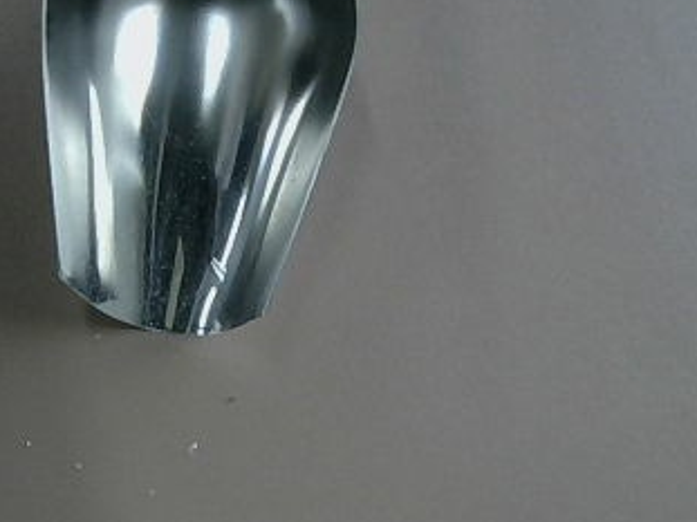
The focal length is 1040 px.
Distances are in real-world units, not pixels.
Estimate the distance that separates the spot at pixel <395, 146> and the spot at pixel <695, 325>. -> The distance is about 4.7 inches.
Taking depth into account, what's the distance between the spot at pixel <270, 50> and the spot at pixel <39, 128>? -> 3.5 inches
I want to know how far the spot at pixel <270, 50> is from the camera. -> 12.8 inches or so.
